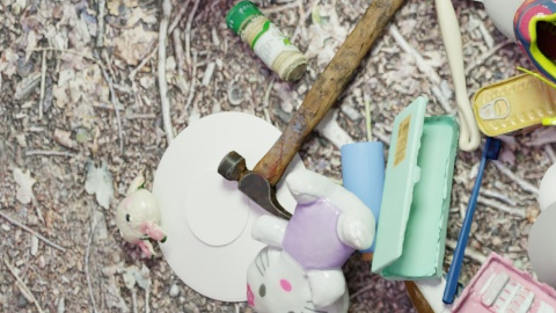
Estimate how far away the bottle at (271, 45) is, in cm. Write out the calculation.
Edge pixels: (231, 6), (301, 78)
Actual size parallel to the image plane ≈ 11.6 cm
Size in pixels = √((301 − 231)² + (78 − 6)²) = 100 px
Focal length ≈ 1060 px
Distance = focal length × actual size / size in pixels = 1060 × 11.6 / 100 = 123.0 cm
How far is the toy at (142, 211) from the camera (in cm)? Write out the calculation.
Edge pixels: (127, 189), (153, 257)
Actual size parallel to the image plane ≈ 8.9 cm
Size in pixels = √((153 − 127)² + (257 − 189)²) = 73 px
Distance = focal length × actual size / size in pixels = 1060 × 8.9 / 73 = 129.2 cm
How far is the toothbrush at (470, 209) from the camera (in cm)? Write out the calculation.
Edge pixels: (494, 137), (446, 305)
Actual size parallel to the image plane ≈ 18.3 cm
Size in pixels = √((494 − 446)² + (305 − 137)²) = 175 px
Distance = focal length × actual size / size in pixels = 1060 × 18.3 / 175 = 110.8 cm
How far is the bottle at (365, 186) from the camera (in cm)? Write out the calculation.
Edge pixels: (376, 141), (376, 221)
Actual size parallel to the image plane ≈ 8.9 cm
Size in pixels = 221 − 141 = 80 px
Distance = focal length × actual size / size in pixels = 1060 × 8.9 / 80 = 117.9 cm
